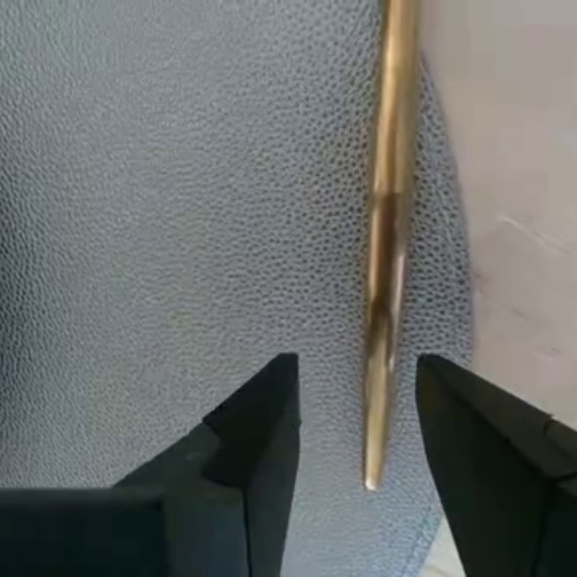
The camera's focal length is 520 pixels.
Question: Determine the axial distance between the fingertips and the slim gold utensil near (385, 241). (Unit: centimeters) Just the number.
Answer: 1.5

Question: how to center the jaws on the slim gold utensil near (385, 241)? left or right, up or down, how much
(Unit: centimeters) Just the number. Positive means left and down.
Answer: (-0.5, -2.6)

